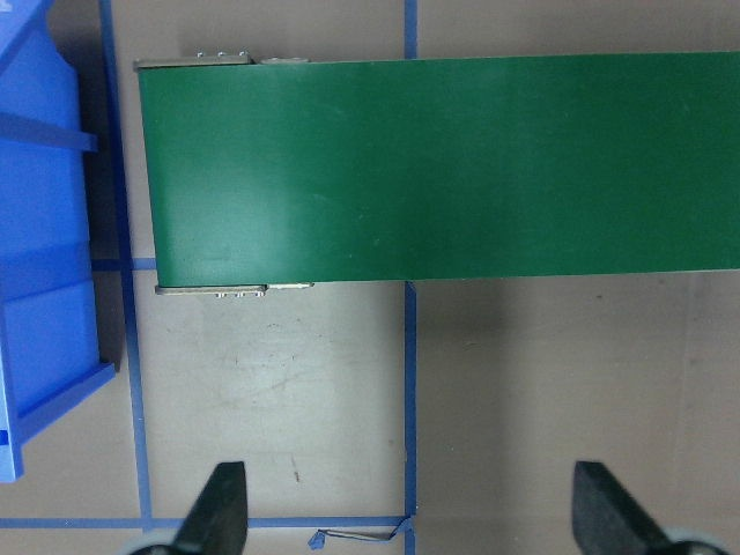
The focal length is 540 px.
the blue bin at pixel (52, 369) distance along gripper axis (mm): 225
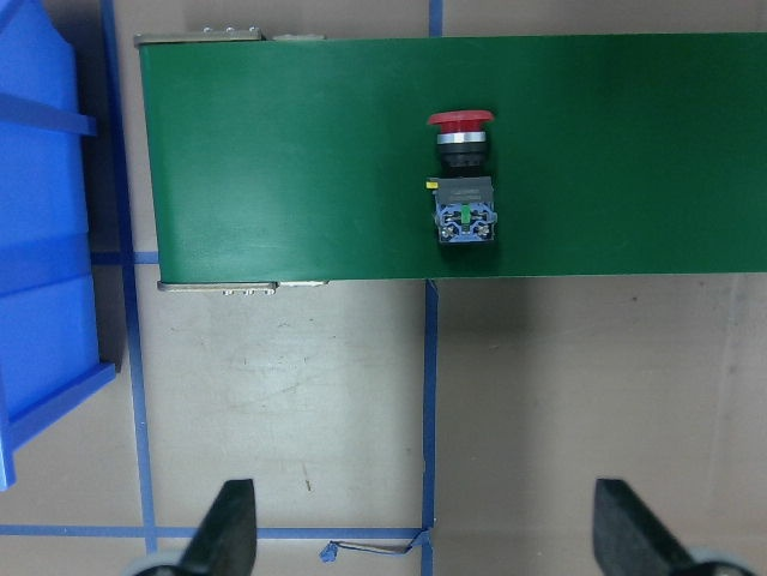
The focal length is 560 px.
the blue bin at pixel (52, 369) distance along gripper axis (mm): 219
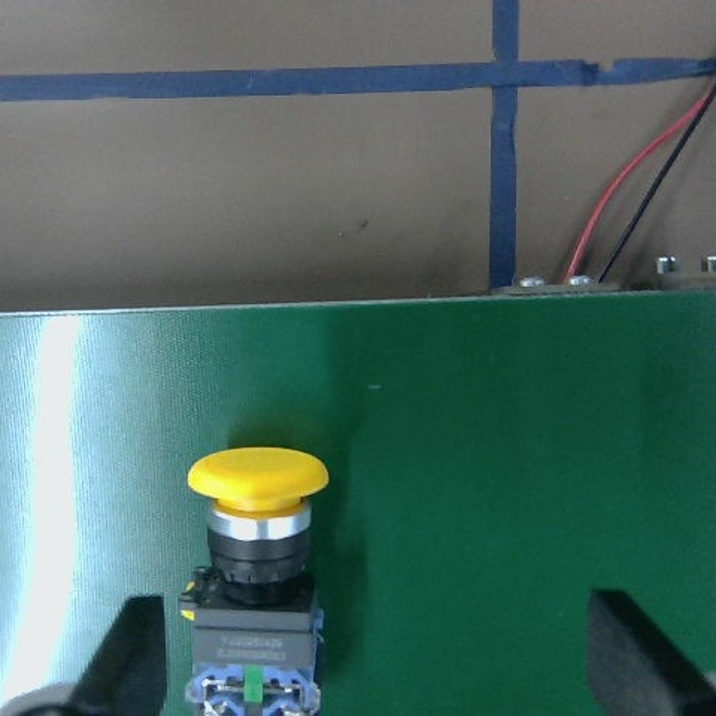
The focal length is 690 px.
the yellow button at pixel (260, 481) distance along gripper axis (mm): 35
